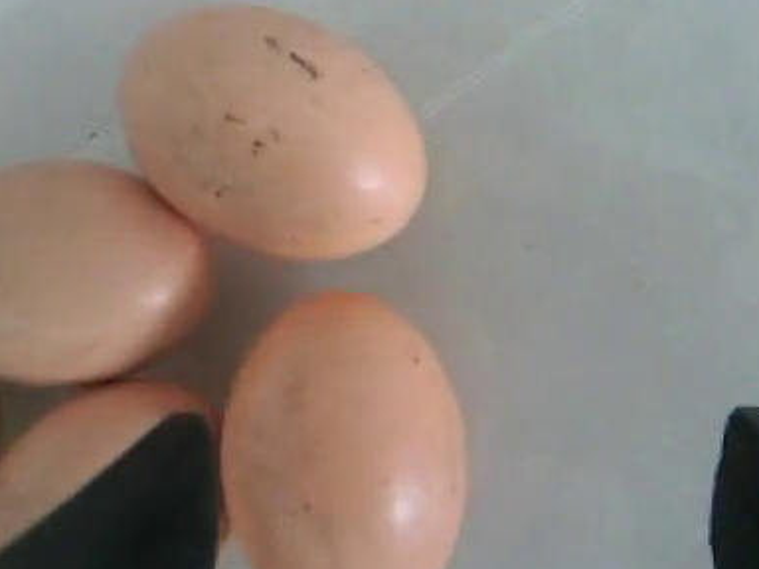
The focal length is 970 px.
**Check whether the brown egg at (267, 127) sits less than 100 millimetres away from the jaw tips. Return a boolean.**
True

